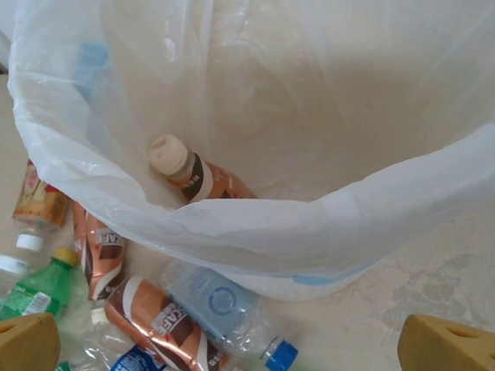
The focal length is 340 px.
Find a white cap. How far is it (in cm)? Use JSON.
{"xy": [167, 151], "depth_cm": 29.2}
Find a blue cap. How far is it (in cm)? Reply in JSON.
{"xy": [283, 357], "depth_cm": 32.5}
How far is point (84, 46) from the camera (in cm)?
19.0
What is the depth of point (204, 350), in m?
0.344
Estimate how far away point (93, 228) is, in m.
0.404
